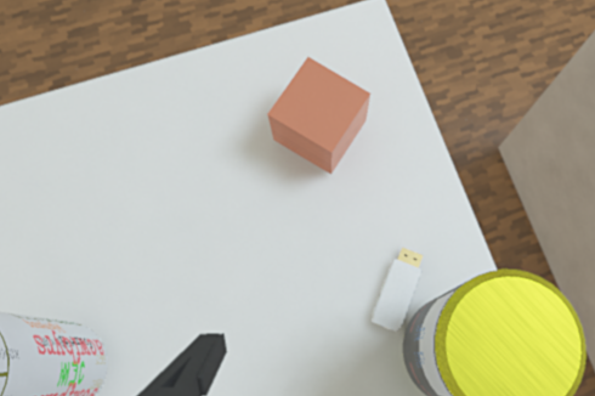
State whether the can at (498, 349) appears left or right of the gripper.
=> Right
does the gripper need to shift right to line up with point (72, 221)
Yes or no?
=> No
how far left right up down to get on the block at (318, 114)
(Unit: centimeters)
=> Left: 4.8 cm; up: 1.0 cm
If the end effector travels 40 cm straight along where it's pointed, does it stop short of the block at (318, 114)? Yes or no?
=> No
